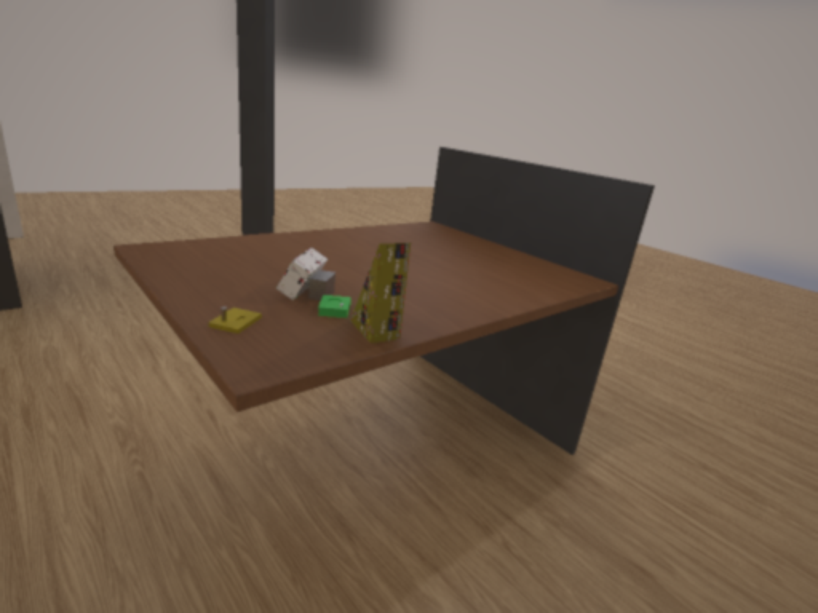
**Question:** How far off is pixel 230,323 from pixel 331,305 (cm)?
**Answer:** roughly 19.6 centimetres

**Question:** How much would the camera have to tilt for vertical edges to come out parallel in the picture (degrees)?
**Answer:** roughly 22 degrees

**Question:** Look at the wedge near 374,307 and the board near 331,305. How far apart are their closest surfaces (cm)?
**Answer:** roughly 1.2 centimetres

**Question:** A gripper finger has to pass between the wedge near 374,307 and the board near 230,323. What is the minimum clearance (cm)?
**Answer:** roughly 16.9 centimetres

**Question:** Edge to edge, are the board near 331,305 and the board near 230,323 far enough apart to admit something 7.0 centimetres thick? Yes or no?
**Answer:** yes

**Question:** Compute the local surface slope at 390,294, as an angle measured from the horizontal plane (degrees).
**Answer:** roughly 90 degrees

